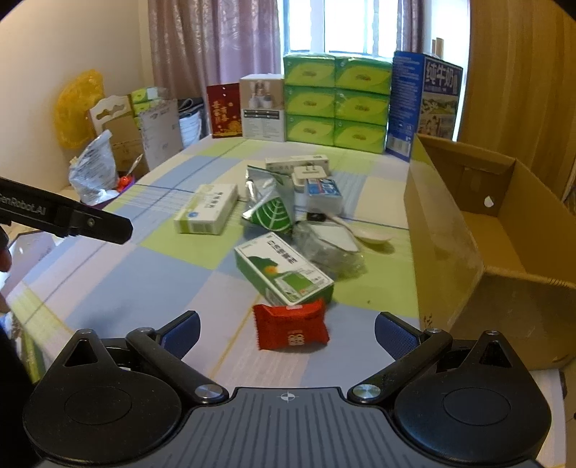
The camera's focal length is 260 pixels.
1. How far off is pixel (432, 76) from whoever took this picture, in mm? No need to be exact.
Somewhere near 466 mm.
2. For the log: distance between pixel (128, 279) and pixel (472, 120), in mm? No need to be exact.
They're about 894 mm apart.
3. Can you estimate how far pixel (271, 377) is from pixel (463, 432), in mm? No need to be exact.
roughly 206 mm
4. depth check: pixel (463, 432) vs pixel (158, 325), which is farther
My answer is pixel (158, 325).
